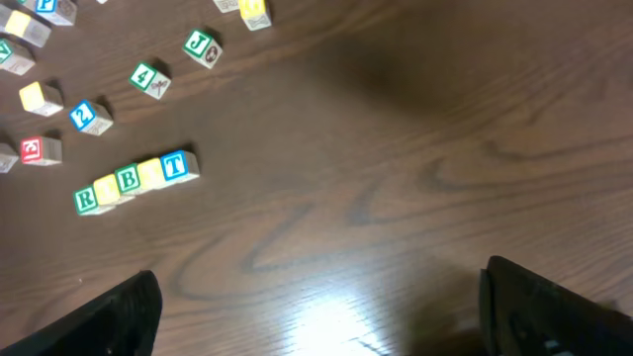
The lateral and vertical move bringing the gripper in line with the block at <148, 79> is 8in left and 1in up.
